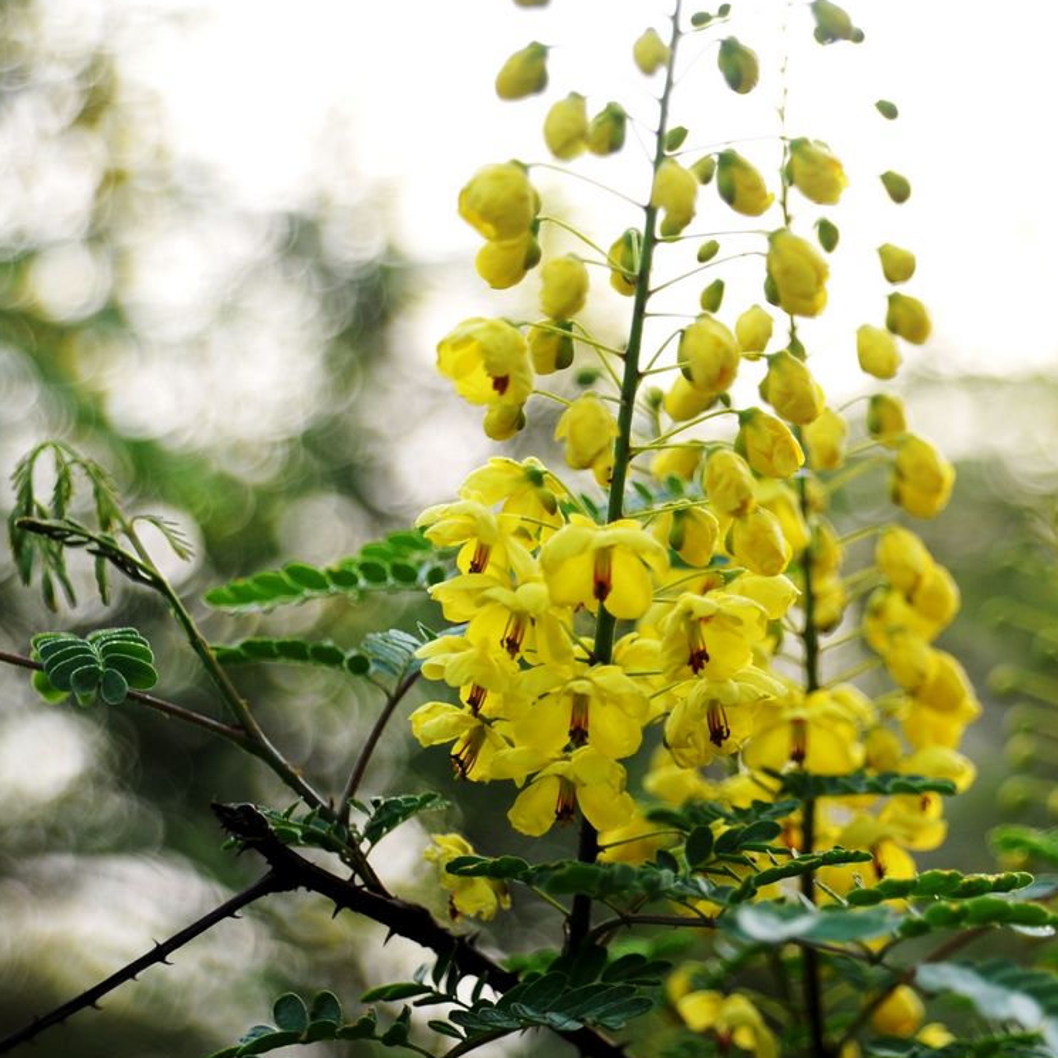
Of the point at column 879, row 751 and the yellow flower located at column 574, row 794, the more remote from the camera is the point at column 879, row 751.
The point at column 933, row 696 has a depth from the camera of 19.5 in.
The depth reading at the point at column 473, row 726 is 15.8 in.
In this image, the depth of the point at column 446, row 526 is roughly 15.8 in.
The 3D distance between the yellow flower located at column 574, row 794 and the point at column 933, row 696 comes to 5.5 in.
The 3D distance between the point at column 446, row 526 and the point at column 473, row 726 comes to 1.6 in.
